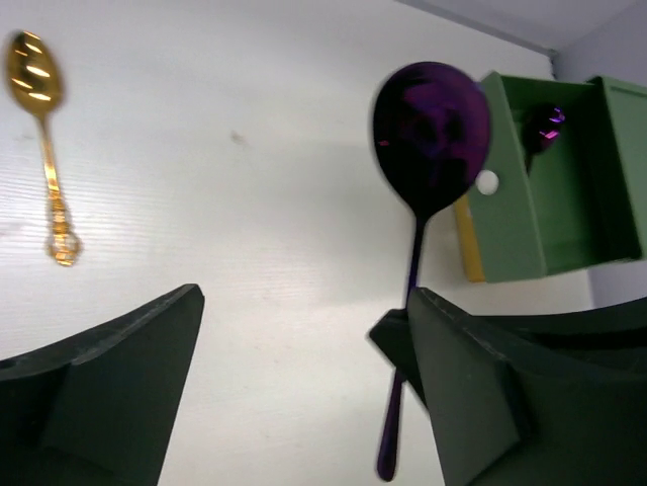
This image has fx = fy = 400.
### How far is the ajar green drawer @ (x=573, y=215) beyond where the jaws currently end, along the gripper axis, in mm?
~218mm

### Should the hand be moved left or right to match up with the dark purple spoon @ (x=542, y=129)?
right

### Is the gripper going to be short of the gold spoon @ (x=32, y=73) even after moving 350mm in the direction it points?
nope

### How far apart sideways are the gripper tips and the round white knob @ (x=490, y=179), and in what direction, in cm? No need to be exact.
16cm to the right

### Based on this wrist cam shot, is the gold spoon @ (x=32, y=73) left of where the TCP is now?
yep

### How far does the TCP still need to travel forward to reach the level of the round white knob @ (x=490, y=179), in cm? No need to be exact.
~19cm

